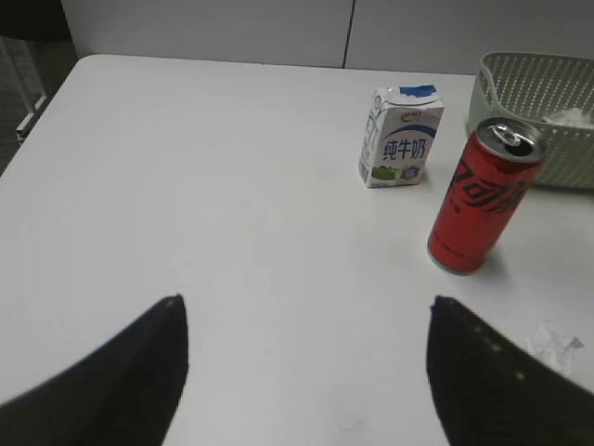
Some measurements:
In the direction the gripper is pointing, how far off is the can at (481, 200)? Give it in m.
0.240 m
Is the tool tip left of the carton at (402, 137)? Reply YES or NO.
YES
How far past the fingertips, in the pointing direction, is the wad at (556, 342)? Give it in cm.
18.4 cm
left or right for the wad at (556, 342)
right
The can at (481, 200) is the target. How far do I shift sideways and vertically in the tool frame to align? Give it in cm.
right by 14.2 cm, then down by 5.2 cm
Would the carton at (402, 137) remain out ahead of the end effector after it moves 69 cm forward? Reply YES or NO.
NO
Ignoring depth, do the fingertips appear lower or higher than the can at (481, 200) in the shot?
lower
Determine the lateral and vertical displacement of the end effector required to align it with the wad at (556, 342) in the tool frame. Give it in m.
right by 0.189 m, then down by 0.144 m
